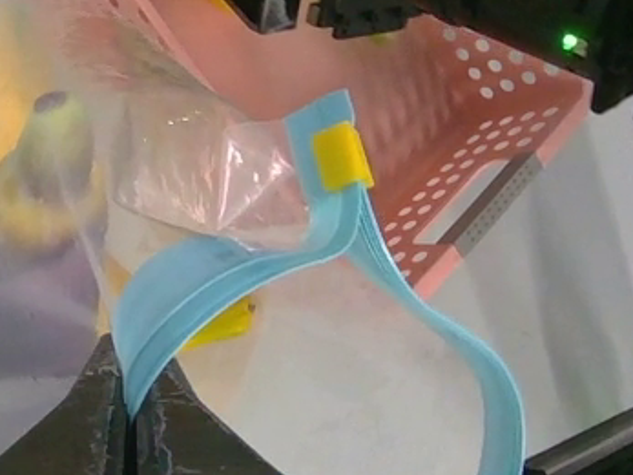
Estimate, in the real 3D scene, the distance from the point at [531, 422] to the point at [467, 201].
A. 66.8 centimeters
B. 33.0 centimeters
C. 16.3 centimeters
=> C
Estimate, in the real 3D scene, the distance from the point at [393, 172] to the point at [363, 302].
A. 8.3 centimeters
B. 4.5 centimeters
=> A
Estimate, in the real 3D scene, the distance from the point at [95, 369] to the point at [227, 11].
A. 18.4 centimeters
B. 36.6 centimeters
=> B
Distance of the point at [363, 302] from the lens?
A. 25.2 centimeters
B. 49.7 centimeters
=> B
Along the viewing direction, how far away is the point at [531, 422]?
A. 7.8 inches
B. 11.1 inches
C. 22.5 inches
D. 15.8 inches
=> C
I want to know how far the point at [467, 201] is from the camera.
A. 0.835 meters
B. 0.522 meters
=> B
